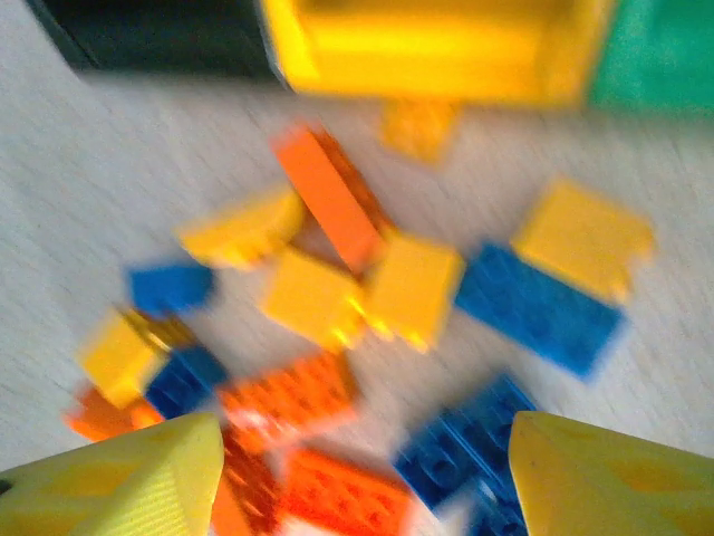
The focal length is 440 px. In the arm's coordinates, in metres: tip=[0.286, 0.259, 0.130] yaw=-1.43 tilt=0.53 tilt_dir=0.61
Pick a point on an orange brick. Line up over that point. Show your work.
Orange brick: at (330, 494)
Going straight down, the gripper lands at: (428, 347)
Error right in the picture ≈ -0.046 m
Error up in the picture ≈ -0.071 m
Picture right, in the arm's axes = (cos(yaw), sin(yaw)) = (cos(-1.43), sin(-1.43)) = (0.140, -0.990)
Picture up, in the arm's axes = (-sin(yaw), cos(yaw)) = (0.990, 0.140)
Move = error right * picture right + error up * picture up = -0.046 * (0.140, -0.990) + (-0.071) * (0.990, 0.140) = (-0.077, 0.036) m
Goal = tip + move = (0.286, 0.259) + (-0.077, 0.036) = (0.209, 0.295) m
Distance to move = sqrt((-0.077)^2 + 0.036^2) = 0.085 m
Lined up before the move (within 0.02 m)? 0.085 >= 0.02, so no
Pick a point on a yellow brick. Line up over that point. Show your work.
Yellow brick: at (584, 239)
Going straight down, the gripper lands at: (428, 347)
Error right in the picture ≈ 0.062 m
Error up in the picture ≈ 0.047 m
Picture right, in the arm's axes = (cos(yaw), sin(yaw)) = (cos(-1.43), sin(-1.43)) = (0.140, -0.990)
Picture up, in the arm's axes = (-sin(yaw), cos(yaw)) = (0.990, 0.140)
Move = error right * picture right + error up * picture up = 0.062 * (0.140, -0.990) + 0.047 * (0.990, 0.140) = (0.055, -0.055) m
Goal = tip + move = (0.286, 0.259) + (0.055, -0.055) = (0.341, 0.204) m
Distance to move = sqrt(0.055^2 + (-0.055)^2) = 0.078 m
Lined up before the move (within 0.02 m)? 0.078 >= 0.02, so no
